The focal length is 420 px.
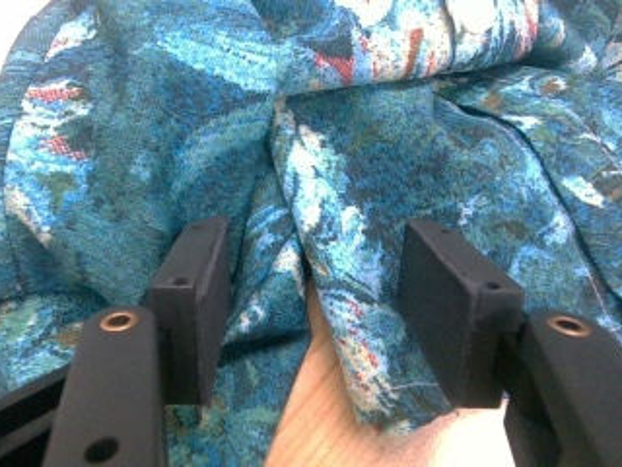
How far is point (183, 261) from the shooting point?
0.072 meters

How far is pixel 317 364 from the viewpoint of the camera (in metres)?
0.090

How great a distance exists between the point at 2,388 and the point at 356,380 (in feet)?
0.216

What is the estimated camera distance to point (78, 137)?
0.085 metres

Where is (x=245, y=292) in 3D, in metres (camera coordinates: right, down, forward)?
(-0.014, 0.013, 0.090)

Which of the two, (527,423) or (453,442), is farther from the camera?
(453,442)

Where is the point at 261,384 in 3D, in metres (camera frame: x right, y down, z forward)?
(-0.010, 0.030, 0.083)

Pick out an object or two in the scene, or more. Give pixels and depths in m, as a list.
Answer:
- shirt (372,146): 0.101 m

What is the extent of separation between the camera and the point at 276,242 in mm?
93

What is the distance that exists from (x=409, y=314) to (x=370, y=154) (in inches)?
1.47

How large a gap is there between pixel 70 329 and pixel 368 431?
0.064 meters

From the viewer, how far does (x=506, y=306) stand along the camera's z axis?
6.9 centimetres

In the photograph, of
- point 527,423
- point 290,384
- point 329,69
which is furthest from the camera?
point 329,69

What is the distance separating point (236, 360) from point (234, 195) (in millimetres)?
36

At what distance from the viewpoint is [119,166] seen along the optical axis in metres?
0.089

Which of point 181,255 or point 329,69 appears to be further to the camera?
point 329,69

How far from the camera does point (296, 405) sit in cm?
9.1

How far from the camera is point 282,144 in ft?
0.318
